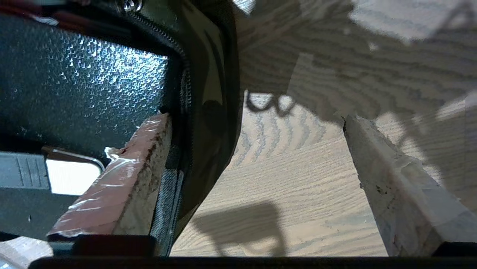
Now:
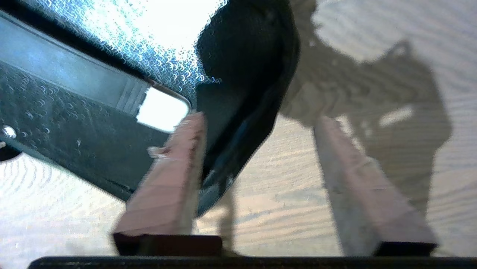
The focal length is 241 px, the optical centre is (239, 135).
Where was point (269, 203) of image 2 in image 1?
[321, 229]
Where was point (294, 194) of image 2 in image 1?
[348, 217]
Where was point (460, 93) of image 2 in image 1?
out of view
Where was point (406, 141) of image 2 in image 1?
out of view
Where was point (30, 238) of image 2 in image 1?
out of view
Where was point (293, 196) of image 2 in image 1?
[347, 220]
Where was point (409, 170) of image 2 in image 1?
out of view
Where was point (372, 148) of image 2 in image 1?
[438, 156]
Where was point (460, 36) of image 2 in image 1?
out of view
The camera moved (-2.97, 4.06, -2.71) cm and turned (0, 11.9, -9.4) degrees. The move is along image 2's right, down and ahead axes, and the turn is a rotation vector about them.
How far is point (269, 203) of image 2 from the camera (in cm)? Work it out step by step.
Same point in image 1: (321, 229)
Lens distortion: small
With the camera's turn undone = (321, 229) rotated by (0, -11.9, 9.4) degrees = (253, 233)
Shift in y = 233 - 203 = 30 px
Pixels from centre = 233 - 135 = 98 px
Depth = (focal length * move down - pixels from centre * move ahead) / shift = (241 * 4.06 - 98 * (-2.71)) / 30 = (978.46 - (-265.58)) / 30 = 1244.04 / 30 = 41.5 cm
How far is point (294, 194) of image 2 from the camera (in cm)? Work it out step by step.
Same point in image 1: (348, 217)
Lens distortion: small
With the camera's turn undone = (348, 217) rotated by (0, -11.9, 9.4) degrees = (279, 224)
Shift in y = 224 - 194 = 30 px
Pixels from centre = 224 - 135 = 89 px
Depth = (focal length * move down - pixels from centre * move ahead) / shift = (241 * 4.06 - 89 * (-2.71)) / 30 = (978.46 - (-241.19)) / 30 = 1219.65 / 30 = 40.7 cm
